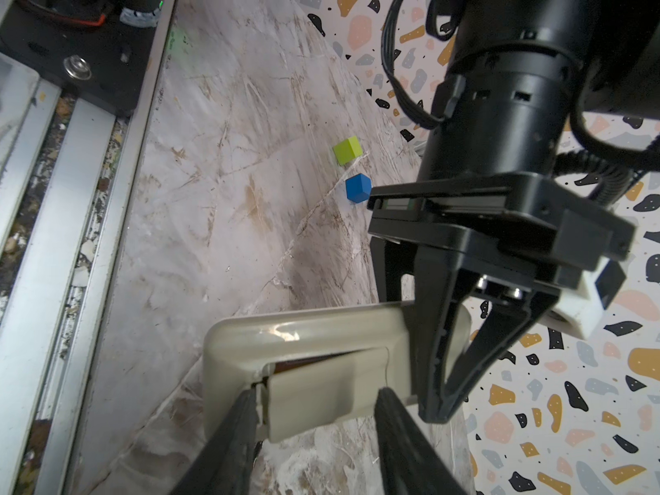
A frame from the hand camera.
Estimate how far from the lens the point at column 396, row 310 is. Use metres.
0.134 m

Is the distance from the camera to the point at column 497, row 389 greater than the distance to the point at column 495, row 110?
yes

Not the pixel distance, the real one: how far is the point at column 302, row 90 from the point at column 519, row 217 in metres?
0.385 m

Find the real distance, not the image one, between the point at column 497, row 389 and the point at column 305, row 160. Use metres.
0.650 m

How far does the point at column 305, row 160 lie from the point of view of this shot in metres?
0.368 m

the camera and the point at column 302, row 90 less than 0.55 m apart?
yes

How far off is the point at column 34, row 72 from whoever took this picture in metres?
0.160 m

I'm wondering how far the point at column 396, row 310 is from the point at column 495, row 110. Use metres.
0.090 m

